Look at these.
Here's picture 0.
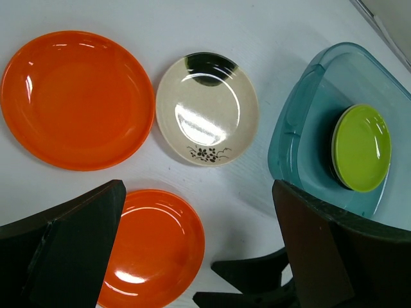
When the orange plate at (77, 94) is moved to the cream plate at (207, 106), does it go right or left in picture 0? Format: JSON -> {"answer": "right"}
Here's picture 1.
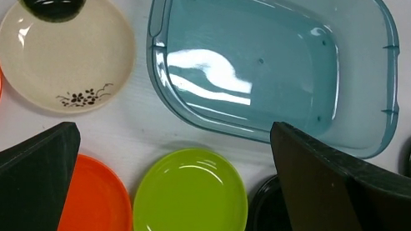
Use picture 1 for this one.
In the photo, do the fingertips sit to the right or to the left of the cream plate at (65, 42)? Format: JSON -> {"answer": "right"}
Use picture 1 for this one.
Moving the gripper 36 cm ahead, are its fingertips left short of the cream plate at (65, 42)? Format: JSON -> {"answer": false}
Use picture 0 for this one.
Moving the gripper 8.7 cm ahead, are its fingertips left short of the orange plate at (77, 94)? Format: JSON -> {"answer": true}
